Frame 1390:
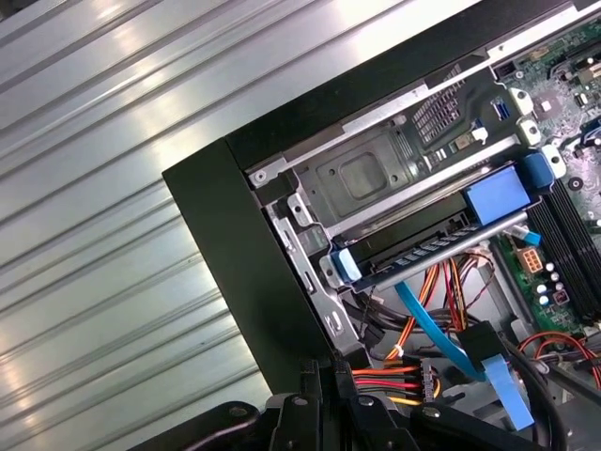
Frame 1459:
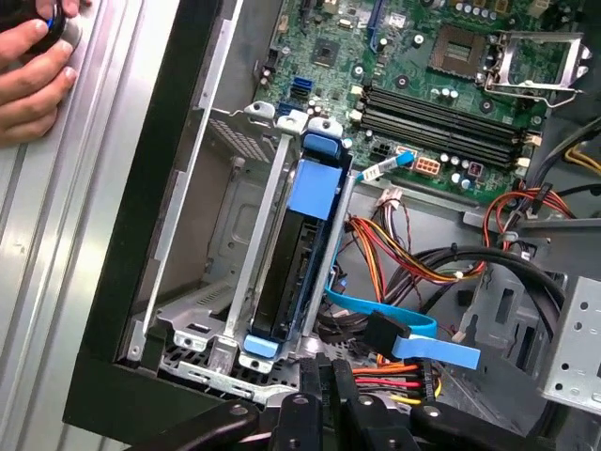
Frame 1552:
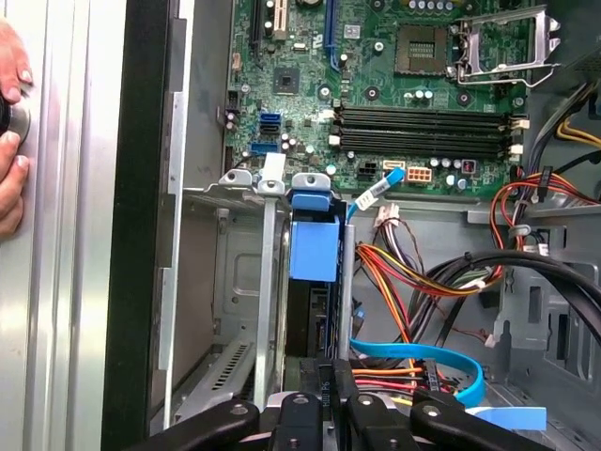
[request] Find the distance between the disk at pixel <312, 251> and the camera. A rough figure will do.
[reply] I'd estimate 167 mm.
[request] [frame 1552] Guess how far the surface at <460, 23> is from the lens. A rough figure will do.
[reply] Around 299 mm.
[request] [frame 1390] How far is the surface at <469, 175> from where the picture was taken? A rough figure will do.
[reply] 192 mm or so.
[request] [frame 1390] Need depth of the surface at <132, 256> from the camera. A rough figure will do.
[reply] Roughly 360 mm from the viewpoint.
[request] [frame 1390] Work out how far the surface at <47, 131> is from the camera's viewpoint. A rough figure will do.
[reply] I'd estimate 363 mm.
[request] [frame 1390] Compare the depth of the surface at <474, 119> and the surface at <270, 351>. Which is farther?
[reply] That's the surface at <474, 119>.
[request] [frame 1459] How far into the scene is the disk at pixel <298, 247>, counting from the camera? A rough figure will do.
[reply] Close to 189 mm.
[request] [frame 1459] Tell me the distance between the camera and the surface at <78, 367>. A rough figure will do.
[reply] Close to 175 mm.
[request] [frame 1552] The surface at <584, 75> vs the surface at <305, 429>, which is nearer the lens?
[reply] The surface at <305, 429>, I think.
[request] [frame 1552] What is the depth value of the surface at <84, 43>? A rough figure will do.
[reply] I'd say 334 mm.
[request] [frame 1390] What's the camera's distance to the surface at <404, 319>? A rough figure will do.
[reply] Close to 269 mm.
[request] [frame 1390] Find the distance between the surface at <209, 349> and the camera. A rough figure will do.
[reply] Its depth is about 356 mm.
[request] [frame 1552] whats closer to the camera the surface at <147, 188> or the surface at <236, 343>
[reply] The surface at <147, 188> is the nearer one.
